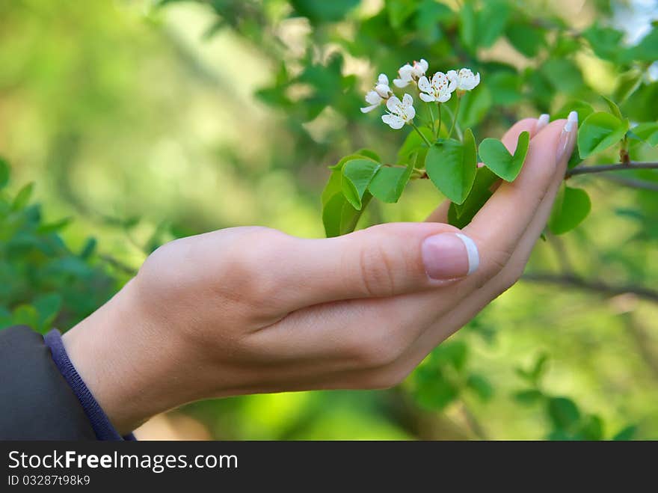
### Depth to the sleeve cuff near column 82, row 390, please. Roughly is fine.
About 20 inches.

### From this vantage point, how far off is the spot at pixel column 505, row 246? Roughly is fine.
The spot at pixel column 505, row 246 sits about 18 inches away.

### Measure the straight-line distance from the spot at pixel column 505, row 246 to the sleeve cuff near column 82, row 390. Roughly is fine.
~9 inches

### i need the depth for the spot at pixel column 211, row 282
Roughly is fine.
Roughly 18 inches.

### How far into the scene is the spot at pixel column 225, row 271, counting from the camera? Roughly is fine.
Roughly 18 inches from the viewpoint.

